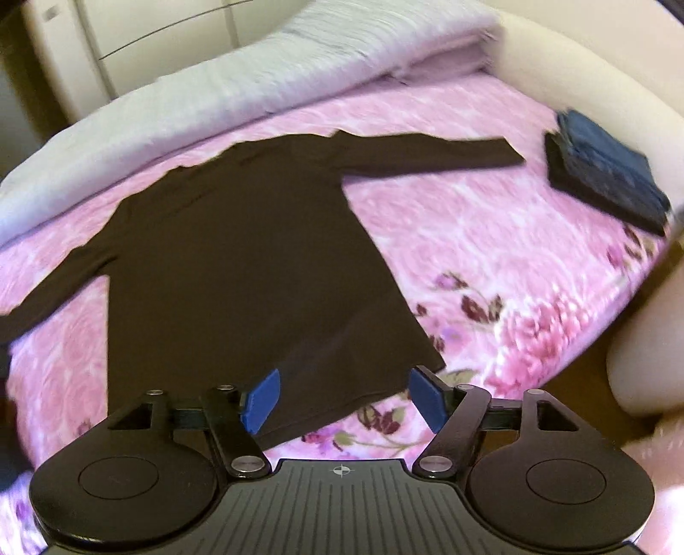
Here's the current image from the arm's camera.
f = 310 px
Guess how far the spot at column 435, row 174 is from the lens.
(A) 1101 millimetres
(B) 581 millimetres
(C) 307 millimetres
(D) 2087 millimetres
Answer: B
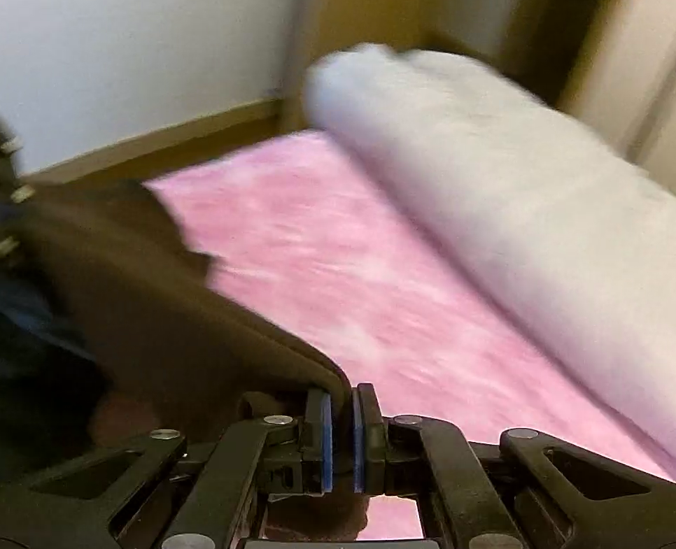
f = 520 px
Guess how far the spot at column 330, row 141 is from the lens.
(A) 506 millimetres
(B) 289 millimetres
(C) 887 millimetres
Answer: C
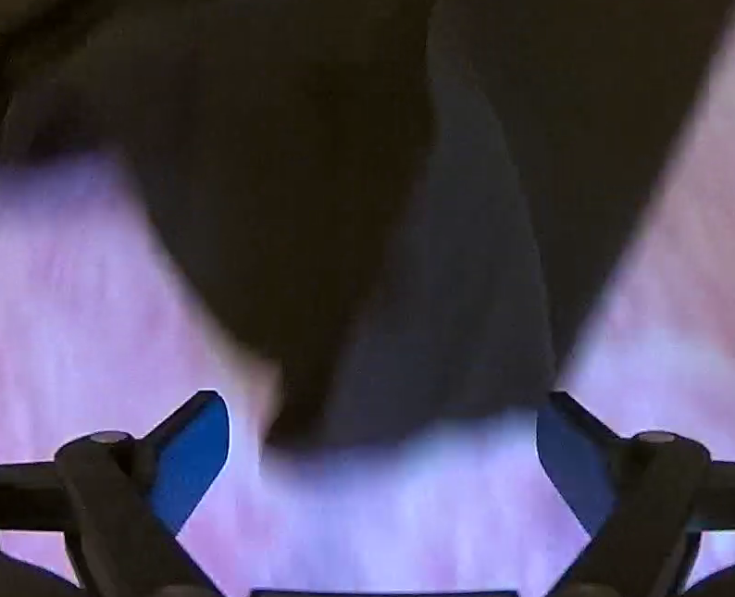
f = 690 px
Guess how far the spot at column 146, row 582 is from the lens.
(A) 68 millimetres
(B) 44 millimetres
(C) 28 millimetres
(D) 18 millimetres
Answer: A
